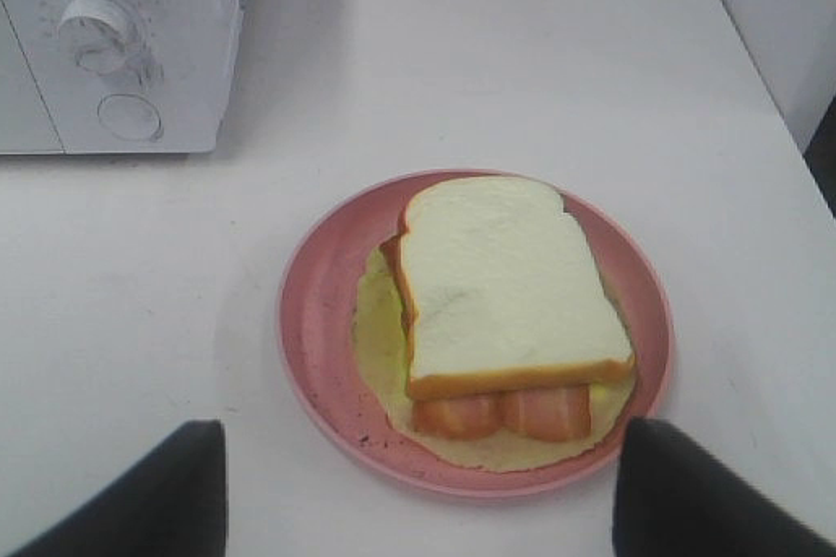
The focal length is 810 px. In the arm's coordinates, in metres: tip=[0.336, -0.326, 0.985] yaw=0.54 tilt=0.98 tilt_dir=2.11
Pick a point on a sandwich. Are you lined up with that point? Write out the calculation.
Sandwich: pixel (505, 307)
Spot straight below the gripper: below the picture
Offset right in the picture ≈ 0.048 m
Offset up in the picture ≈ 0.169 m
Picture right, in the arm's axes = (cos(yaw), sin(yaw)) = (cos(0.54), sin(0.54)) = (0.858, 0.514)
Picture up, in the arm's axes = (-sin(yaw), cos(yaw)) = (-0.514, 0.858)
Move = offset right × picture right + offset up × picture up = 0.048 × (0.858, 0.514) + 0.169 × (-0.514, 0.858) = (-0.046, 0.170) m
Goal = tip + move = (0.336, -0.326) + (-0.046, 0.170) = (0.290, -0.156) m
Length of the move = √((-0.046)² + 0.170²) = 0.176 m
Lined up (within 0.02 m)? 0.176 ≥ 0.02, so no
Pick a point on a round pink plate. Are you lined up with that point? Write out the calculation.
Round pink plate: pixel (318, 332)
Spot straight below the gripper: below the picture
Offset right in the picture ≈ -0.048 m
Offset up in the picture ≈ 0.181 m
Picture right, in the arm's axes = (cos(yaw), sin(yaw)) = (cos(0.54), sin(0.54)) = (0.858, 0.514)
Picture up, in the arm's axes = (-sin(yaw), cos(yaw)) = (-0.514, 0.858)
Move = offset right × picture right + offset up × picture up = -0.048 × (0.858, 0.514) + 0.181 × (-0.514, 0.858) = (-0.134, 0.131) m
Goal = tip + move = (0.336, -0.326) + (-0.134, 0.131) = (0.202, -0.195) m
Length of the move = √((-0.134)² + 0.131²) = 0.187 m
Lined up (within 0.02 m)? 0.187 ≥ 0.02, so no
